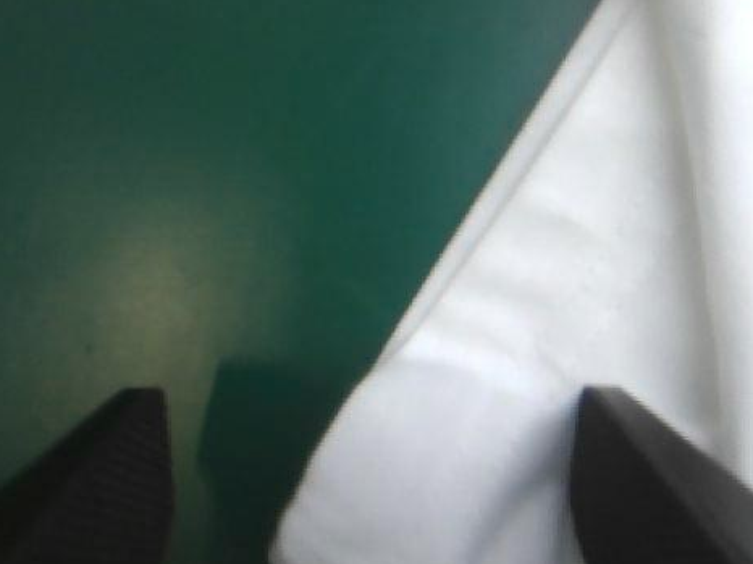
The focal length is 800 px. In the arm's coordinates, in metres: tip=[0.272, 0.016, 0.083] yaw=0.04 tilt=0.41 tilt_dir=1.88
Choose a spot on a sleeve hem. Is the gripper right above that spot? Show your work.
Sleeve hem: at (395, 537)
Going straight down, the gripper lands at: (386, 435)
Offset right in the picture: about 0.000 m
Offset up in the picture: about -0.015 m
Picture right, in the arm's axes = (cos(yaw), sin(yaw)) = (cos(0.04), sin(0.04)) = (0.999, 0.040)
Picture up, in the arm's axes = (-sin(yaw), cos(yaw)) = (-0.040, 0.999)
Move = offset right * picture right + offset up * picture up = 0.000 * (0.999, 0.040) + (-0.015) * (-0.040, 0.999) = (0.001, -0.015) m
New position = tip + move = (0.272, 0.016) + (0.001, -0.015) = (0.273, 0.001) m
Length of the move = sqrt(0.001^2 + (-0.015)^2) = 0.015 m
Lined up (within 0.02 m)? 0.015 < 0.02, so yes
